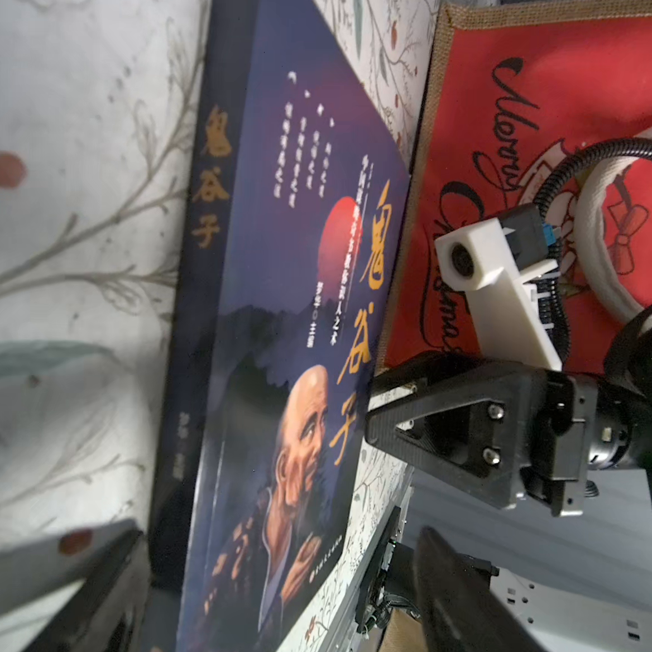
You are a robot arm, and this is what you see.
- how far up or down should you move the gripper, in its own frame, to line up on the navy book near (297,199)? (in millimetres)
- It's 71 millimetres up in the gripper's frame.
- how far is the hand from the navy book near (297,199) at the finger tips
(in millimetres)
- Close to 90 millimetres.
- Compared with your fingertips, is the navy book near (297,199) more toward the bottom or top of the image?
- The navy book near (297,199) is closer to the top edge than the fingertips.
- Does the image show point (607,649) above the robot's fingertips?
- No.
